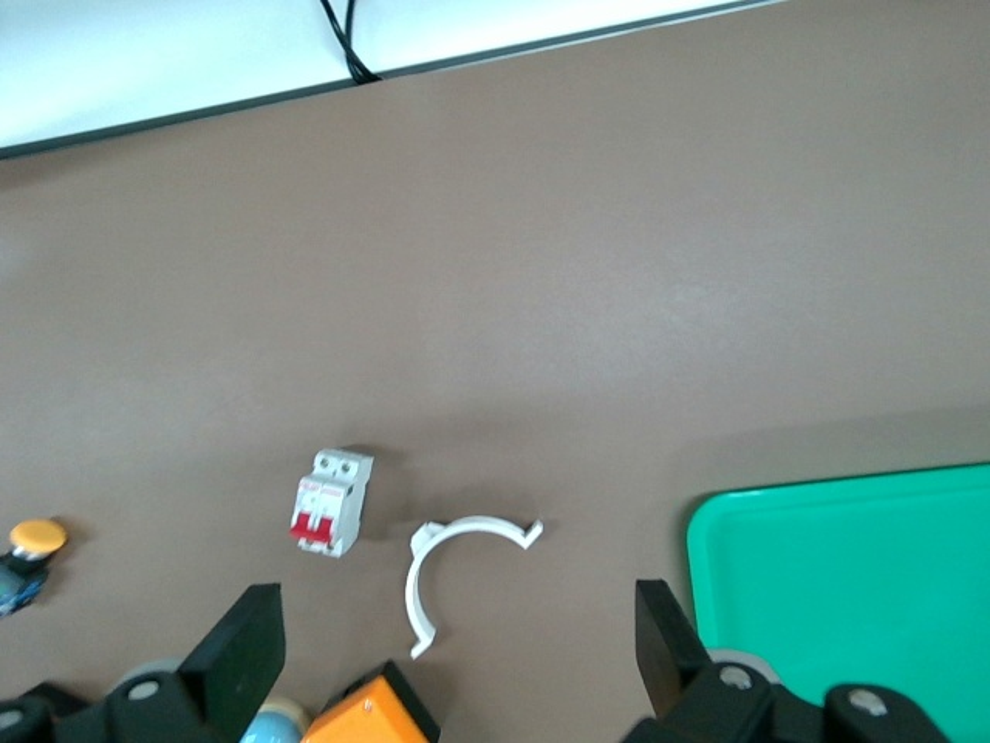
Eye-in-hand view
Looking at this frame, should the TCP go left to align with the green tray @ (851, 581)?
no
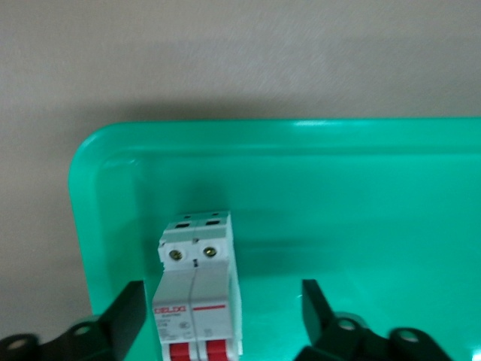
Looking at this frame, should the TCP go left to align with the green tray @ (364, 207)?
no
